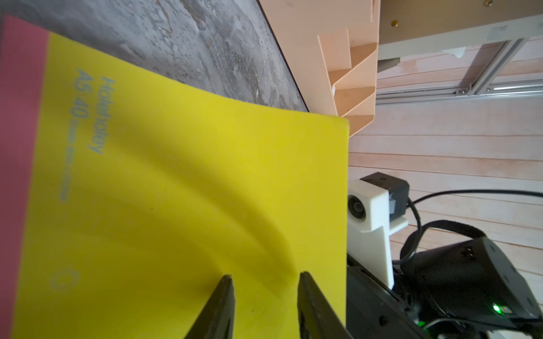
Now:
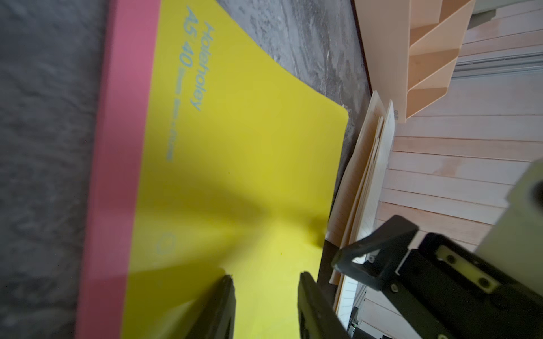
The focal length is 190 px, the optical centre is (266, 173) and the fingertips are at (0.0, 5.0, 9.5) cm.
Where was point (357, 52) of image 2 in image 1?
[291, 87]
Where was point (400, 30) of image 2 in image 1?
[320, 72]
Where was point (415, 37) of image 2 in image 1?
[336, 77]
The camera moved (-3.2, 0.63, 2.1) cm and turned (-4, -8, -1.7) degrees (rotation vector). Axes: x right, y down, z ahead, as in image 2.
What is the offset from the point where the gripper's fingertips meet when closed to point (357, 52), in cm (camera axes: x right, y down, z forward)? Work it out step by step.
In image 1: (291, 87)
Lens distortion: small
Corrected for the turn = (291, 87) rotated by (4, 8, 1.7) degrees = (323, 69)
Parallax in x = 323 − 357 = -34 px
Pixels from centre = 323 − 266 = 57 px
Depth = (focal length × move right − pixels from centre × move ahead) / parallax = (190 × (-3.2) − 57 × 2.1) / (-34) = (-608 − 119.7) / (-34) = -727.7 / (-34) = 21.4 cm
Right of the camera ≈ 10.2 cm
Down from the camera ≈ -12.7 cm
Offset = (right, down, depth) − fingertips = (10.2, -12.7, 21.4) − (0.0, 5.0, 9.5) = (10.2, -17.7, 11.9) cm
Would closing now pinch that exact spot? no
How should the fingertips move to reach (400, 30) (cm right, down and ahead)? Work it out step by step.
In image 1: (320, 72)
Lens distortion: small
Corrected for the turn = (320, 72) rotated by (4, 8, 1.7) degrees = (357, 50)
Parallax in x = 357 − 400 = -43 px
Pixels from centre = 357 − 266 = 91 px
Depth = (focal length × move right − pixels from centre × move ahead) / parallax = (190 × (-3.2) − 91 × 2.1) / (-43) = (-608 − 191.1) / (-43) = -799.1 / (-43) = 18.6 cm
Right of the camera ≈ 13.2 cm
Down from the camera ≈ -13.1 cm
Offset = (right, down, depth) − fingertips = (13.2, -13.1, 18.6) − (0.0, 5.0, 9.5) = (13.2, -18.1, 9.1) cm
Would closing now pinch that exact spot? no
